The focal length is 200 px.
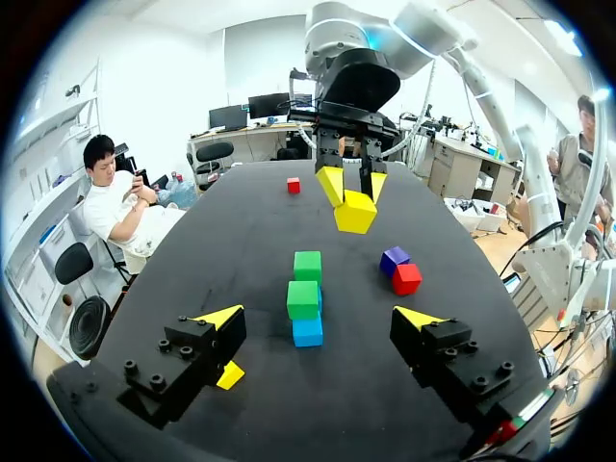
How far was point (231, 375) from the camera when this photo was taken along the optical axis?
15.2 centimetres

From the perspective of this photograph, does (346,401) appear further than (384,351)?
No

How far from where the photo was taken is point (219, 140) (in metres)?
2.39

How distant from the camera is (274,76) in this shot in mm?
2440

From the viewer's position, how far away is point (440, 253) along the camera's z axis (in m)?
0.32

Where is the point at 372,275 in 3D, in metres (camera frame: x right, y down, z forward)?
(0.080, 0.060, 0.286)

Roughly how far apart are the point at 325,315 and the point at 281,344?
6.5 centimetres

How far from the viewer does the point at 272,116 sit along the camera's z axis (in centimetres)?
251.4

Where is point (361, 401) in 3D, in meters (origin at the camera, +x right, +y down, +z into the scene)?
(0.044, 0.166, 0.147)

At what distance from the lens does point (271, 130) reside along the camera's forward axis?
84.02 inches

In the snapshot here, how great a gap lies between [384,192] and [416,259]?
0.26m

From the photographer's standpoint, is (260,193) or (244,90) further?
(244,90)

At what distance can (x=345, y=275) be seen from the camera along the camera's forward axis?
288 millimetres

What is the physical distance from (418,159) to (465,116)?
1.39 meters

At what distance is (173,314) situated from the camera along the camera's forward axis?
219 mm

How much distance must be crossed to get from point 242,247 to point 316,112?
252mm

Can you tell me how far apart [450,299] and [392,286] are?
0.10 metres

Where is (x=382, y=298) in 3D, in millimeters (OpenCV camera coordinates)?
(87, 86, 253)

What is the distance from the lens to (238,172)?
669 mm

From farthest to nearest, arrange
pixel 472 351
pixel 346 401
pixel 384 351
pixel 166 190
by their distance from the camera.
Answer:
pixel 166 190, pixel 384 351, pixel 346 401, pixel 472 351

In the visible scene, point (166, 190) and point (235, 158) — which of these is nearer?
point (166, 190)

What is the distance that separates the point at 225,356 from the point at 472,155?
7.283 feet

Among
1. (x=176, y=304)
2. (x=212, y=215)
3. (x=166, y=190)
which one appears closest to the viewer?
(x=176, y=304)
